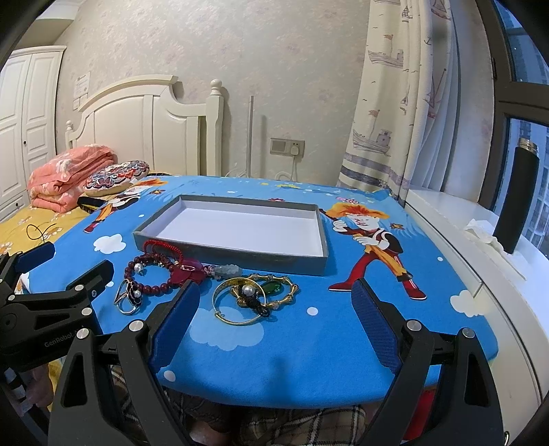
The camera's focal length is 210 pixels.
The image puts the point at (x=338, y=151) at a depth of 1024 mm.
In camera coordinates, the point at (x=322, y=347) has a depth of 182 mm.
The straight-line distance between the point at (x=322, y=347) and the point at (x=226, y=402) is 107 mm.
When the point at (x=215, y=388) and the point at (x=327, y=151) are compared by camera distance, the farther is the point at (x=327, y=151).
